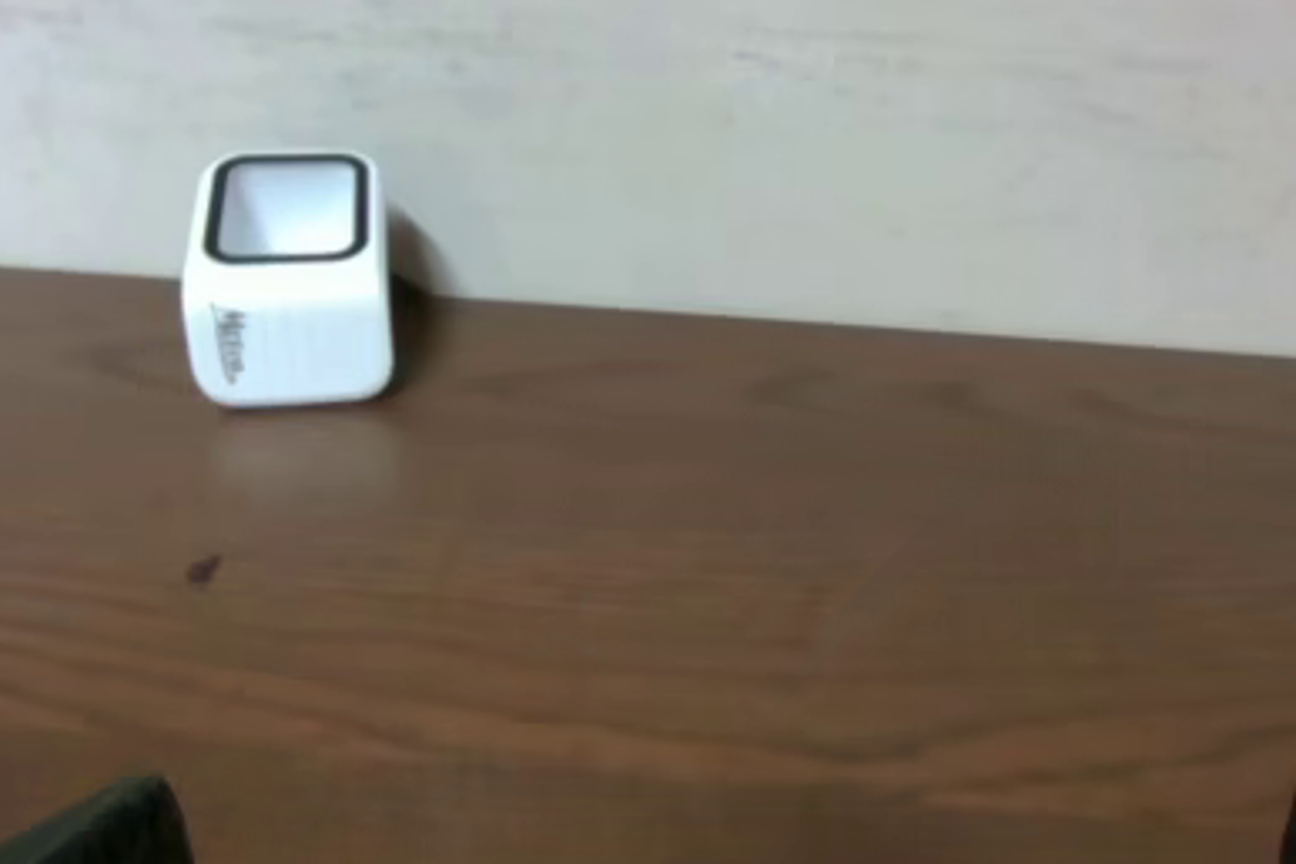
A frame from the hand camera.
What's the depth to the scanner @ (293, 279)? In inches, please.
18.8 in from the camera.
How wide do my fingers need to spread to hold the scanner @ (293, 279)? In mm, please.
I'd put it at 90 mm.
